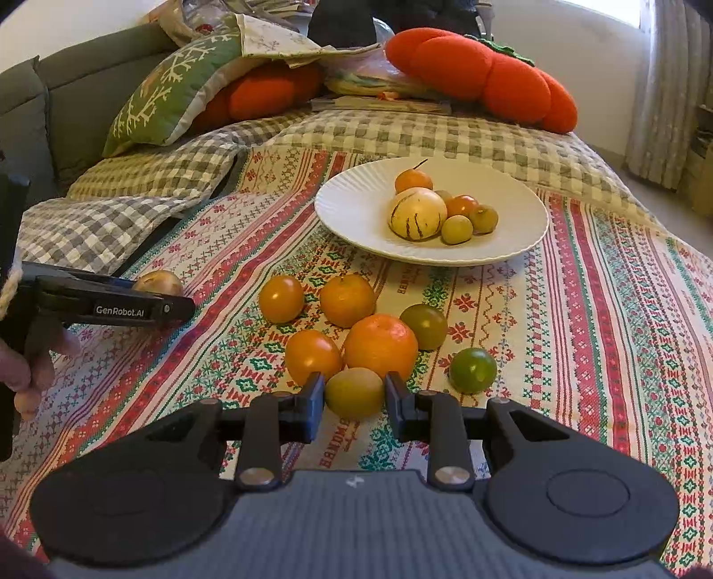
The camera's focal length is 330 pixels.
In this image, the depth of the point at 182,103 is roughly 417mm.
The actual distance between the point at 335,63 and the point at 262,198 is close to 412mm.
Between the point at 105,298 and the point at 121,209, the greater distance from the camera belongs to the point at 121,209.
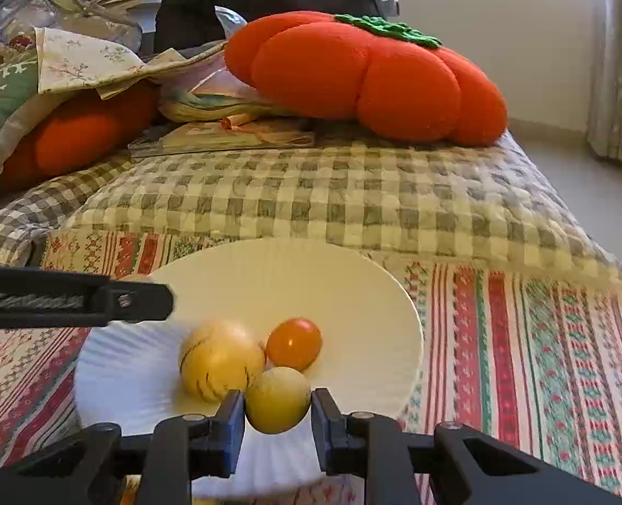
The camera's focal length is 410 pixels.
In this image, the depth of the point at 283,331 is roughly 245mm.
The actual distance between the point at 383,0 and the point at 80,219 is close to 910mm.
Between the point at 383,0 and the point at 184,284, the greater distance from the camera belongs to the point at 383,0.
